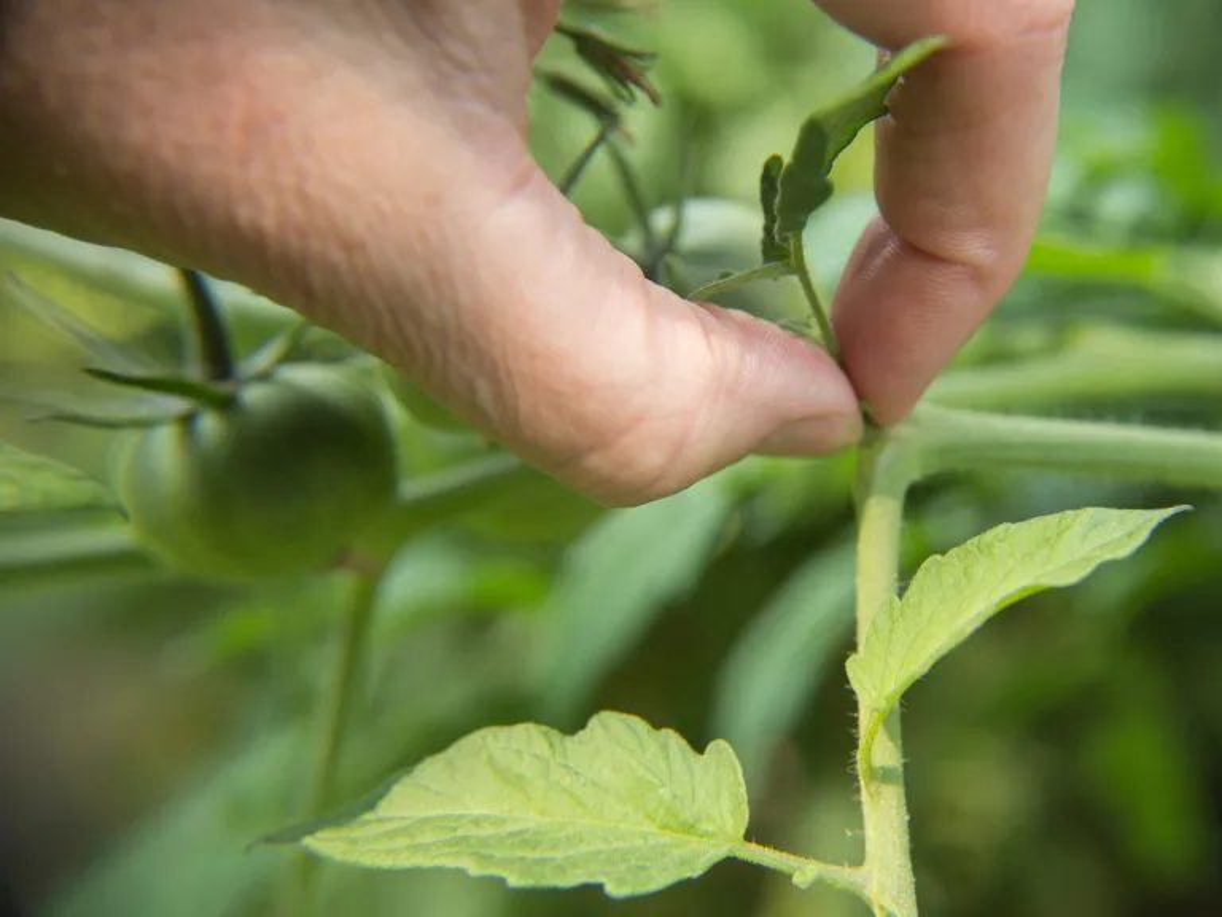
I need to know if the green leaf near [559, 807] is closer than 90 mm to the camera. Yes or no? no
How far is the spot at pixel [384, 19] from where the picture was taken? roughly 196 mm
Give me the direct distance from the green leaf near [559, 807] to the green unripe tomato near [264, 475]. roughly 83 mm
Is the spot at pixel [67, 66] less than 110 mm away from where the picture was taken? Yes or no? no
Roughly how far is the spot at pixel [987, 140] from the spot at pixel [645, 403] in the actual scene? roughly 57 mm
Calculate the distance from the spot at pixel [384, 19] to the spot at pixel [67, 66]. roughly 34 mm
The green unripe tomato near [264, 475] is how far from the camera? roughly 269 mm
